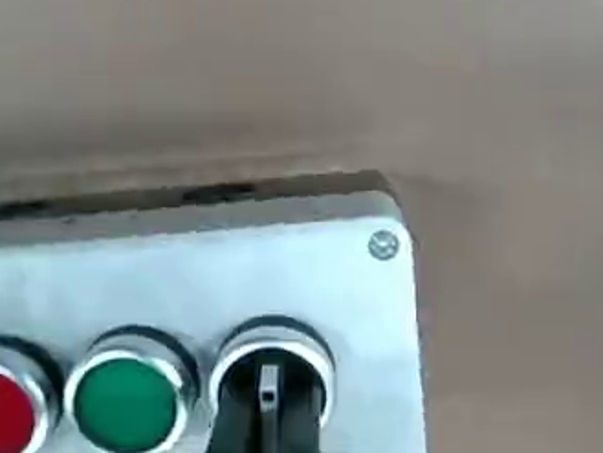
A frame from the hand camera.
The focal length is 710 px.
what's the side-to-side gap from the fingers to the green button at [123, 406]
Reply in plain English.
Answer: Around 3.5 centimetres left.
